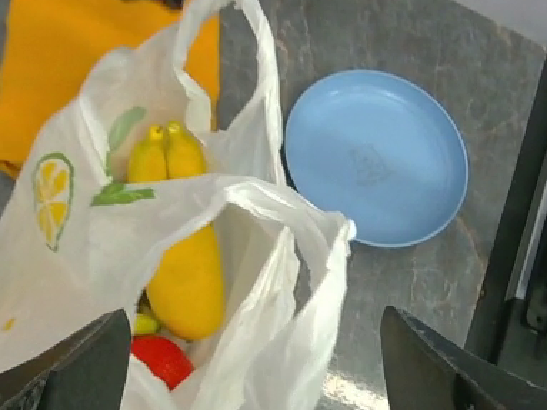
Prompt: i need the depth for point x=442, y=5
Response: 28.3 in

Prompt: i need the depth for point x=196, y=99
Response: 17.5 in

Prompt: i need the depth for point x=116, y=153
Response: 19.2 in

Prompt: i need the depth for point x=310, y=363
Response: 8.0 in

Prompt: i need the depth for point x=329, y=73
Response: 25.3 in

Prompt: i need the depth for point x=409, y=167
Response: 24.1 in

